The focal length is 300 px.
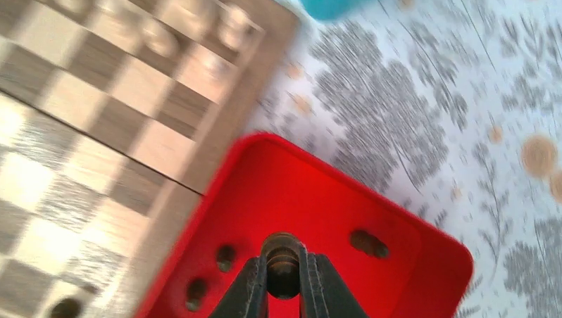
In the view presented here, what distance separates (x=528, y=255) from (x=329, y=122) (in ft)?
0.76

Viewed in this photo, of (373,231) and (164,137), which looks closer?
(164,137)

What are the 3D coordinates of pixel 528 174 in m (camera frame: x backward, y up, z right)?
(-0.280, -0.015, 0.233)

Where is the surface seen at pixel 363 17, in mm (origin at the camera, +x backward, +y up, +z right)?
(-252, 118, 68)

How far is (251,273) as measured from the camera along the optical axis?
7.5cm

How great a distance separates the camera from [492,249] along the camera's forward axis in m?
0.27

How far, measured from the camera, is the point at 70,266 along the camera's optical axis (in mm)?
191

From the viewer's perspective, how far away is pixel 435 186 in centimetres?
26.3

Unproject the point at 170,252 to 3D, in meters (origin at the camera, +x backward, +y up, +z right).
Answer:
(-0.201, -0.063, -0.074)

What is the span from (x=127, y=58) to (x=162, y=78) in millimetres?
25

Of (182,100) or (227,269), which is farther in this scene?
(227,269)

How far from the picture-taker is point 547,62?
0.28 meters

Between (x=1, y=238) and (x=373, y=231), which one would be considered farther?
(x=373, y=231)

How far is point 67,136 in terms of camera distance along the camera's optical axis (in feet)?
0.62

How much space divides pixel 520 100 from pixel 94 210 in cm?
36.5

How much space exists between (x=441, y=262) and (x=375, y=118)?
0.12 meters

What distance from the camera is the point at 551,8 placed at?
0.933ft

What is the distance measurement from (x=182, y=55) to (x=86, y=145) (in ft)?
0.28

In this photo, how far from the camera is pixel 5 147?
18.5 cm

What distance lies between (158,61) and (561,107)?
0.36m

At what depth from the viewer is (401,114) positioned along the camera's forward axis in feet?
0.84
